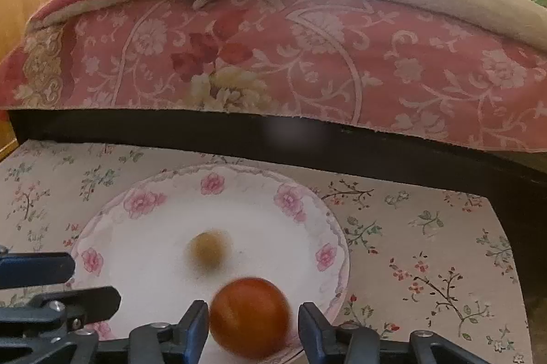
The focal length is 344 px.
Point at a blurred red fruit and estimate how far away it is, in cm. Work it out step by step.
Location: (249, 318)
Edges: (250, 277), (250, 359)
Size in the image = 359 - 277 = 82 px
Physical size ≈ 3.5 cm
Distance from the camera = focal length * physical size / size in the image = 344 * 3.5 / 82 = 14.7 cm
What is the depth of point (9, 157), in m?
0.373
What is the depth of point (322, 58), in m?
0.256
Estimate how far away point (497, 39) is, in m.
0.202
